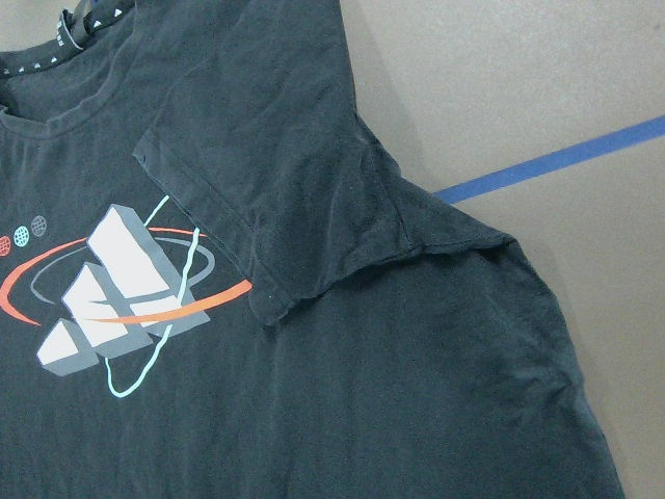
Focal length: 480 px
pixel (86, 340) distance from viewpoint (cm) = 37.2
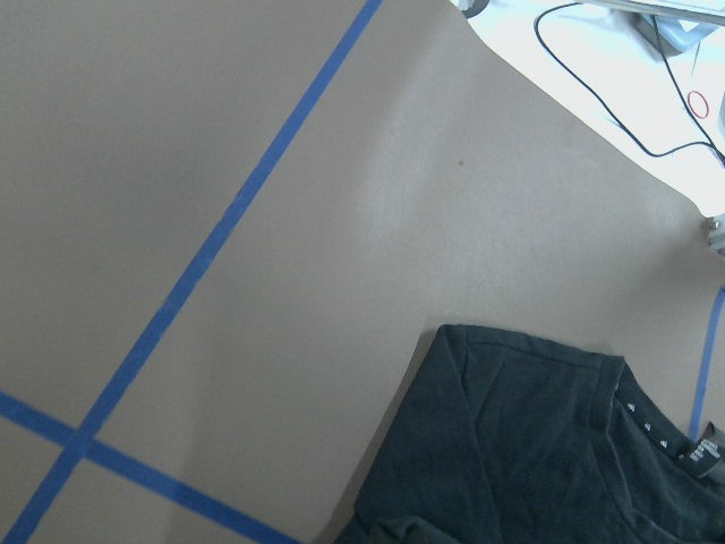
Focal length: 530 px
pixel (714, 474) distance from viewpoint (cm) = 41.7
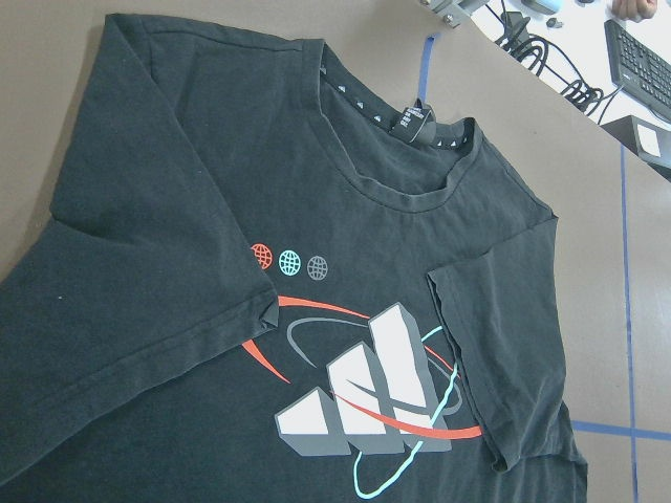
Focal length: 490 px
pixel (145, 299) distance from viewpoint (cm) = 27.9
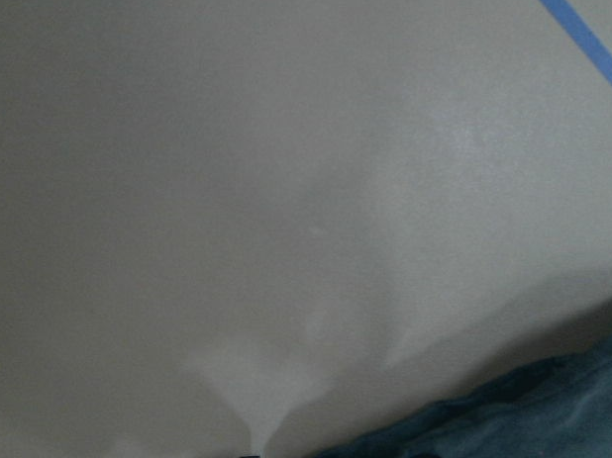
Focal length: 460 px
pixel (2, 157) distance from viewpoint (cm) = 13.2
